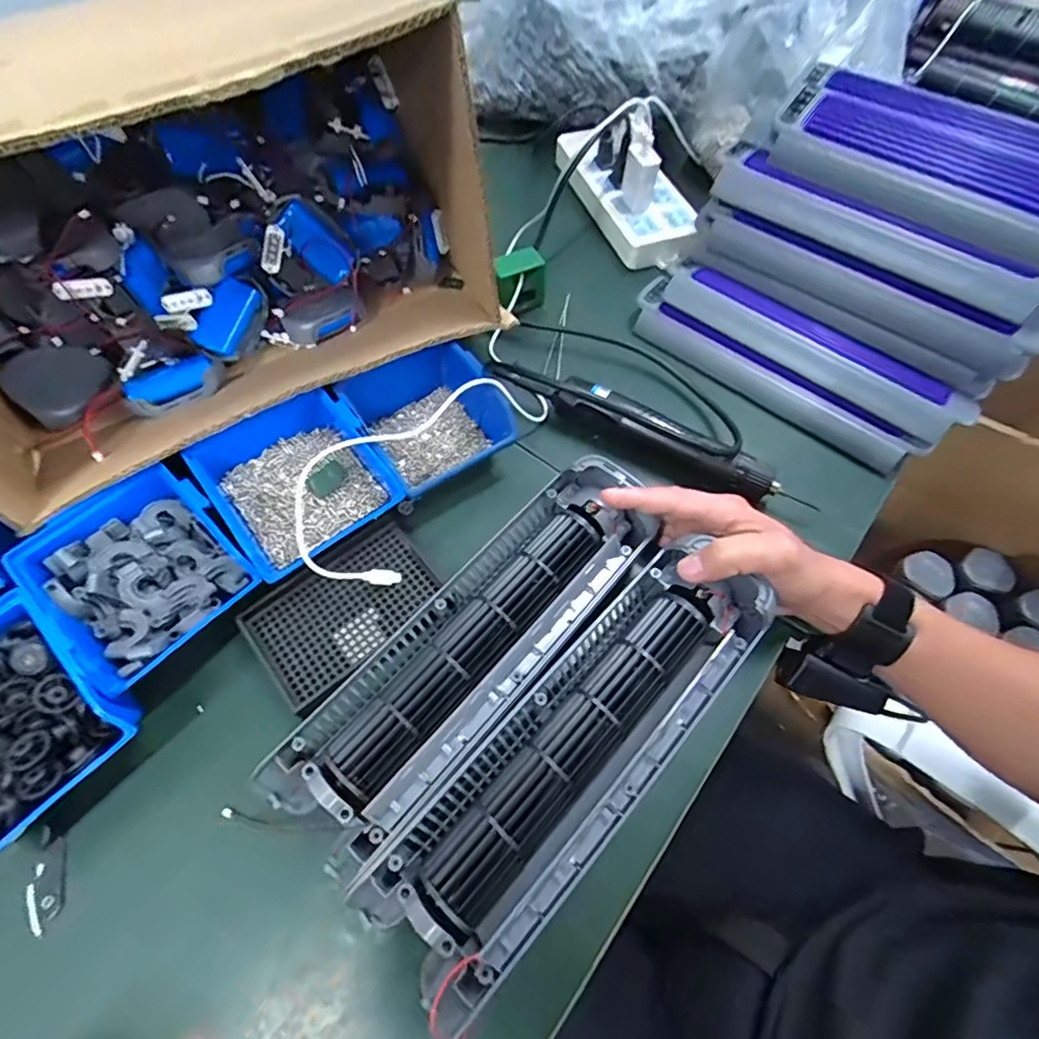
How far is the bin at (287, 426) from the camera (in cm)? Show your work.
Edge pixels: (219, 516), (361, 425)
Physical span ≈ 13.3 cm
Span in the image = √((361 - 219)² + (516 - 425)²) = 169 px
Focal length ≈ 530 px
Distance = focal length × physical span / span in the image = 530 × 13.3 / 169 = 41.7 cm
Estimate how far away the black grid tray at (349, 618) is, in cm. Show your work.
Edge pixels: (267, 669), (422, 559)
Physical span ≈ 14.2 cm
Span in the image = √((422 - 267)² + (669 - 559)²) = 190 px
Distance = focal length × physical span / span in the image = 530 × 14.2 / 190 = 39.6 cm
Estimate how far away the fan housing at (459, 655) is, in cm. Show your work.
Edge pixels: (294, 822), (637, 479)
Physical span ≈ 32.4 cm
Span in the image = √((637 - 294)² + (822 - 479)²) = 485 px
Distance = focal length × physical span / span in the image = 530 × 32.4 / 485 = 35.4 cm
